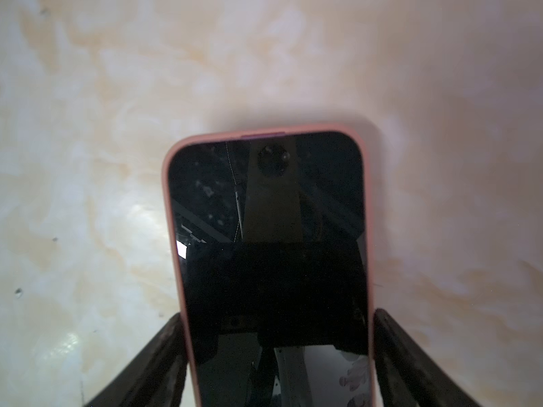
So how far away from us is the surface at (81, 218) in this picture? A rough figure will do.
Approximately 11cm.
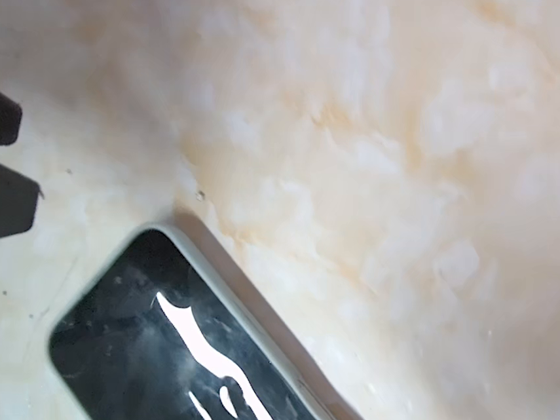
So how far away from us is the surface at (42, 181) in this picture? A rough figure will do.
Approximately 23cm.
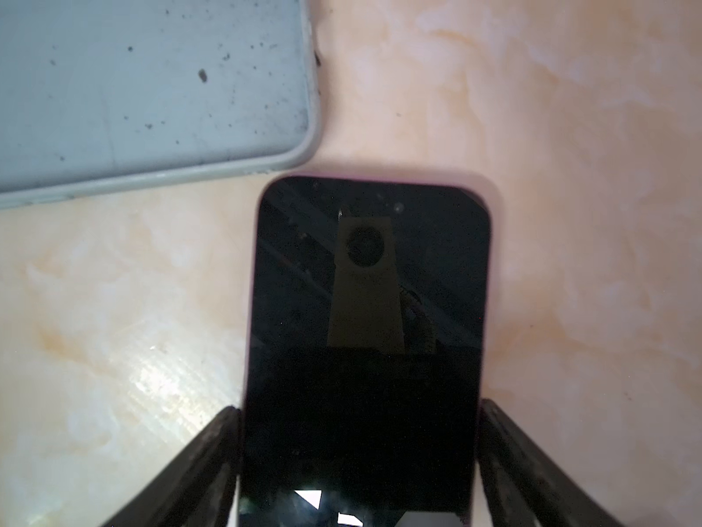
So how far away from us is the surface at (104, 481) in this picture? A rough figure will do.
Approximately 10cm.
